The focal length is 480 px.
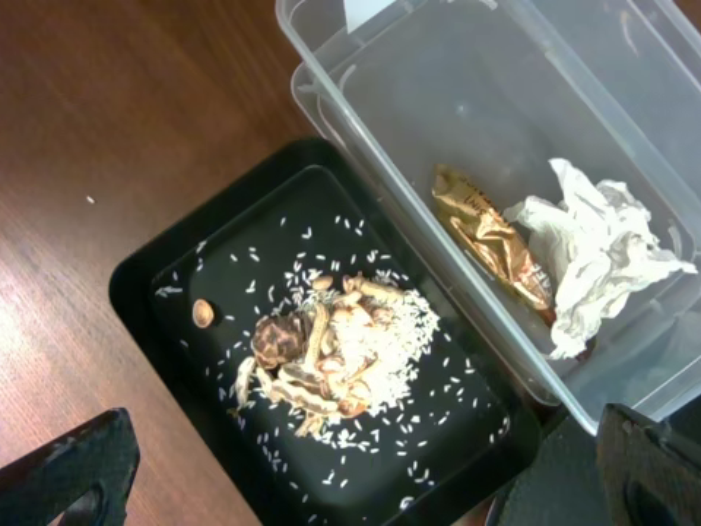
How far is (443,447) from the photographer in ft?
1.134

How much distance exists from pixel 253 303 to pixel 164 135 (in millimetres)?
149

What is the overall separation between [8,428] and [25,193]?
0.179m

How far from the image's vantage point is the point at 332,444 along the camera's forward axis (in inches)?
13.75

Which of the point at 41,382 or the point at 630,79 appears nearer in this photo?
the point at 630,79

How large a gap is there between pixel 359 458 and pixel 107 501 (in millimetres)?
284

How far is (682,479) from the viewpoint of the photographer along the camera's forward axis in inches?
2.66

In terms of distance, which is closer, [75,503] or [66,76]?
[75,503]

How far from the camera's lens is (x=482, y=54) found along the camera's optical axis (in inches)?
14.40

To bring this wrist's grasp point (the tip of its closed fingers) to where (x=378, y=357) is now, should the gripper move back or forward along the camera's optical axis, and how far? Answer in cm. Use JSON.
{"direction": "forward", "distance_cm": 25.2}

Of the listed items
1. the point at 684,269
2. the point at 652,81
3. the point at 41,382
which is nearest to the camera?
the point at 652,81

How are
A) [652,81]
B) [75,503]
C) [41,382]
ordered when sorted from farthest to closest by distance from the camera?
[41,382]
[652,81]
[75,503]

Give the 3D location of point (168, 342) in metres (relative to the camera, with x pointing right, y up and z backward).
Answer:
(-0.135, -0.059, -0.358)

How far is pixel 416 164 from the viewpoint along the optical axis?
1.182 ft

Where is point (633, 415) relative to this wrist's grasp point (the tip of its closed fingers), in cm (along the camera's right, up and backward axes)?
(4.8, 0.6, 1.2)

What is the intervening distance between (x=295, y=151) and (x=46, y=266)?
0.695 feet

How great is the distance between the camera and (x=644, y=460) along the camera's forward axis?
0.077 meters

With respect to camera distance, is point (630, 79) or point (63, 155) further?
point (63, 155)

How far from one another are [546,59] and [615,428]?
35.1 cm

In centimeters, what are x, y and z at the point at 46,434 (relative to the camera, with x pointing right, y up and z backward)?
(-22.8, -12.9, -36.2)

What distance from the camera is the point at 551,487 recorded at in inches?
13.37

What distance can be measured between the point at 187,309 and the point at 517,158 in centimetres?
27.5

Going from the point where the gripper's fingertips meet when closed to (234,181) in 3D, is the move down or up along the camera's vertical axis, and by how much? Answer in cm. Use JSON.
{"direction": "up", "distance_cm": 9.2}

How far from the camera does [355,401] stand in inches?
13.62

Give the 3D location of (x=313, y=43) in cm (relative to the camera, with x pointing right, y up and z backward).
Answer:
(-2.6, 15.8, -34.1)

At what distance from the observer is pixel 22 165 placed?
37.9 cm

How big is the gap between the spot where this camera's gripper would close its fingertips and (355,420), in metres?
0.267
